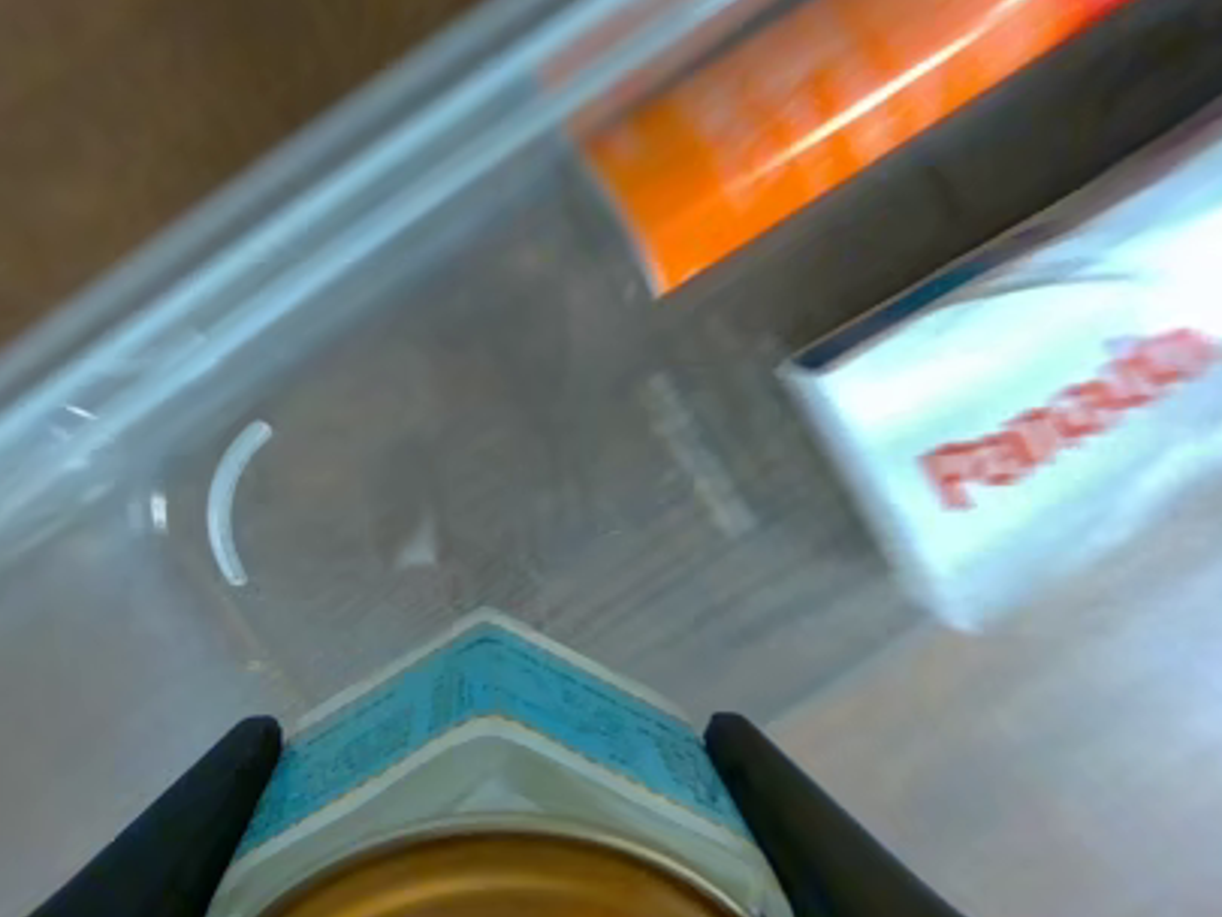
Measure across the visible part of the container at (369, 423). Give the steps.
Actual size ≈ 14.0 cm
Edges: (360, 95), (799, 709)
Size in pixels = √((799 − 360)² + (709 − 95)²) = 755 px
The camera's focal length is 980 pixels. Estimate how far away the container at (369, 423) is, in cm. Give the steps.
Depth = focal length × actual size ÷ size in pixels = 980 × 14.0 ÷ 755 = 18.2 cm
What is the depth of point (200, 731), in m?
0.186
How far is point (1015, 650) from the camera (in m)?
0.188
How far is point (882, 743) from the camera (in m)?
0.191
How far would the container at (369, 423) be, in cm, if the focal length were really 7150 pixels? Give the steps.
Depth = focal length × actual size ÷ size in pixels = 7150 × 14.0 ÷ 755 = 132.6 cm
